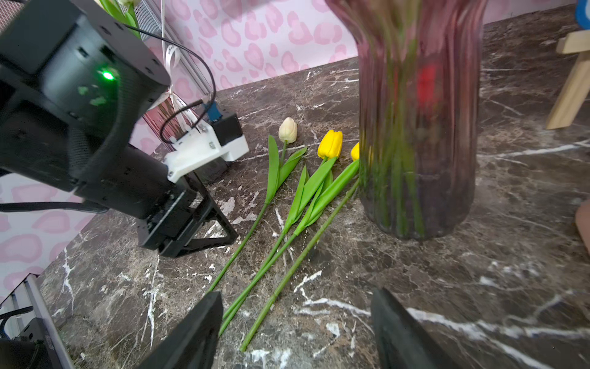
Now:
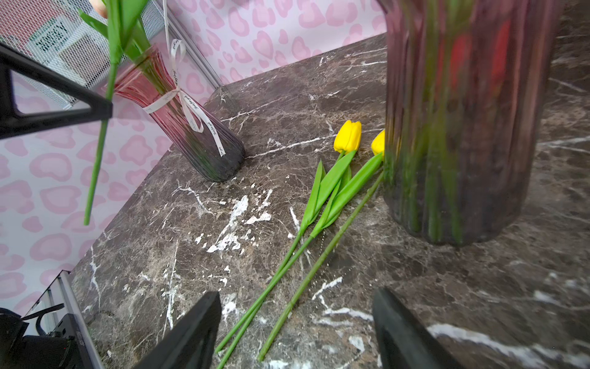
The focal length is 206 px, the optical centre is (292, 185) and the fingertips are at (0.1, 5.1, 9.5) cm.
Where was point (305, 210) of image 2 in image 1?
[289, 210]
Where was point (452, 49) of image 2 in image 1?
[405, 76]
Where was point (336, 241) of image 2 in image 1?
[316, 238]
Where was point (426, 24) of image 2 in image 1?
[386, 54]
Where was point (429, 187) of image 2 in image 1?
[395, 190]
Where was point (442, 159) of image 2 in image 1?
[405, 166]
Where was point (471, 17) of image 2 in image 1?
[417, 52]
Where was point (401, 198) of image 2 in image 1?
[374, 199]
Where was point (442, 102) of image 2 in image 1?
[400, 118]
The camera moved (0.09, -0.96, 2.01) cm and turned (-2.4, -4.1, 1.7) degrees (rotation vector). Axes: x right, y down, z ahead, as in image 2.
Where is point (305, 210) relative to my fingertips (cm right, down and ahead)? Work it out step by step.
In image 1: (289, 210)
Lens distortion: small
Without the rotation = (289, 210) rotated by (2.4, 4.1, -1.7) degrees = (304, 201)
Parallax in y = 201 - 210 = -9 px, too small to triangulate
Estimated depth ≈ 27.9 cm
Right of the camera ≈ 1.7 cm
Down from the camera ≈ 3.2 cm
From the fingertips = (right, down, depth) - fingertips = (1.7, 3.2, 27.9) - (0.1, 5.1, 9.5) = (1.6, -1.9, 18.4) cm
Between the fingers? no
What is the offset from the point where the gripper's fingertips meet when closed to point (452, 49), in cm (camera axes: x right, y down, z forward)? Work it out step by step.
In image 1: (405, 76)
Lens distortion: small
Without the rotation = (405, 76) rotated by (2.4, 4.1, -1.7) degrees = (424, 56)
Parallax in x = 424 - 452 = -28 px
Pixels from centre = 424 - 292 = 132 px
Depth = (focal length × move right - pixels from centre × move ahead) / parallax = (206 × 0.09 - 132 × 2.01) / (-28) = (18.54 - 265.32) / (-28) = -246.78 / (-28) = 8.8 cm
Right of the camera ≈ 6.8 cm
Down from the camera ≈ -5.4 cm
From the fingertips = (right, down, depth) - fingertips = (6.8, -5.4, 8.8) - (0.1, 5.1, 9.5) = (6.7, -10.5, -0.7) cm
Between the fingers? no
